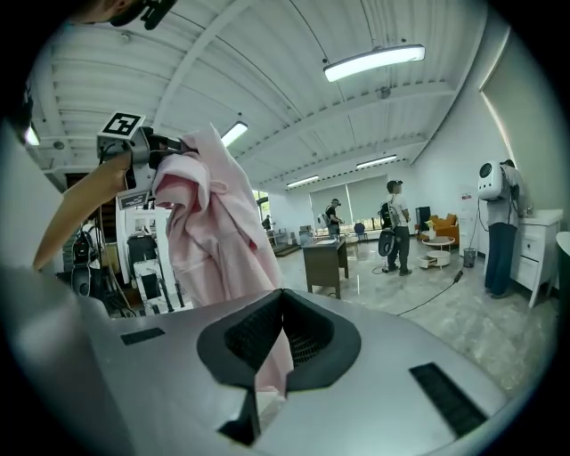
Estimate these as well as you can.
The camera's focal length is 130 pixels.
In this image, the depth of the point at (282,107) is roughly 1.69 meters.
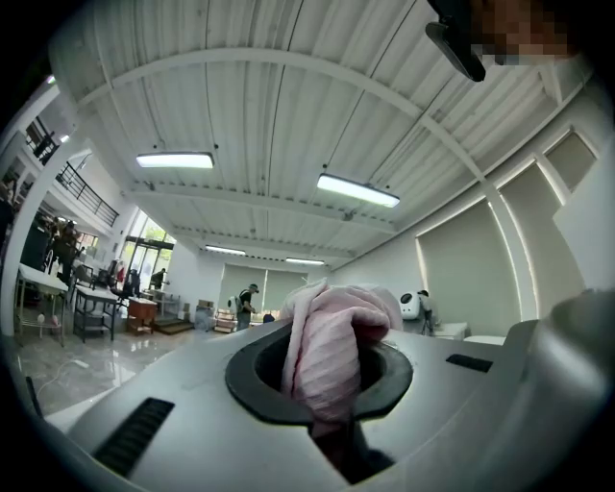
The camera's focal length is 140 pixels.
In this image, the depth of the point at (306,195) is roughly 2.31 meters.
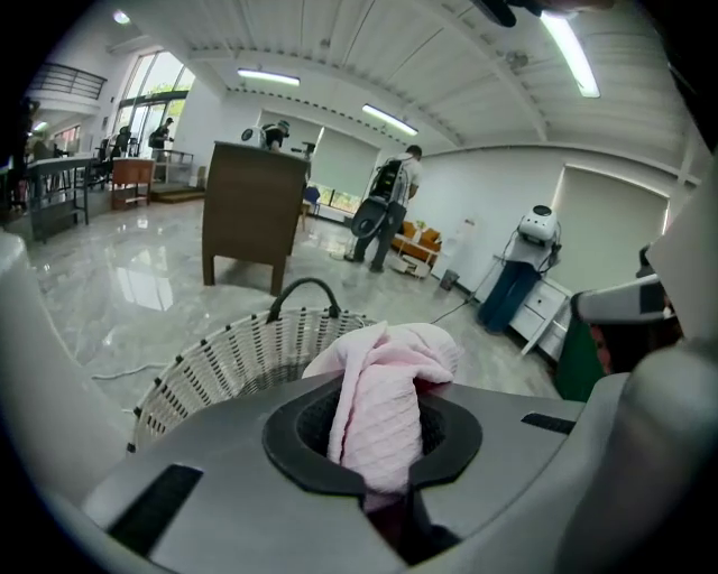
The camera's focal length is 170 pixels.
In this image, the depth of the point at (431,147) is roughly 3.52 meters.
